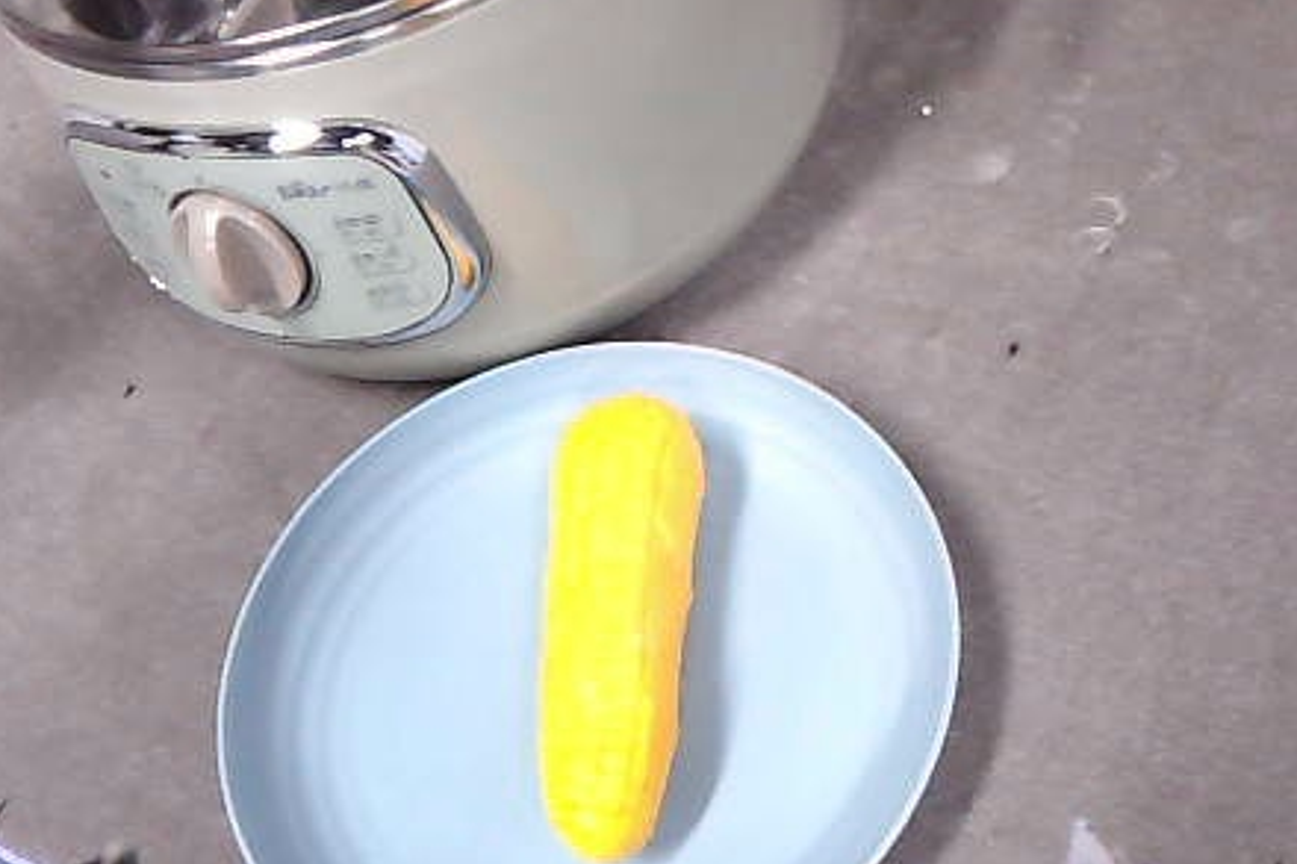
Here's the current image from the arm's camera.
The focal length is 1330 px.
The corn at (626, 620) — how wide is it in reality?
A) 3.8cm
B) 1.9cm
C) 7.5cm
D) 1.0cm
A)

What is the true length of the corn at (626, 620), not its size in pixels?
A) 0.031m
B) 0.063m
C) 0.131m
C)

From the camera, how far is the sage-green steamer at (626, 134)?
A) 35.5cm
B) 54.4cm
A)

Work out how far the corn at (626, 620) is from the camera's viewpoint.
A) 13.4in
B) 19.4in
A)

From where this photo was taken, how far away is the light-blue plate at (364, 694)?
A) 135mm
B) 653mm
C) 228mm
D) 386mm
D)

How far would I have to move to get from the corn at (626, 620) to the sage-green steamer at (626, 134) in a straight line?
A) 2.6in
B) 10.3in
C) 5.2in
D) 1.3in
C)

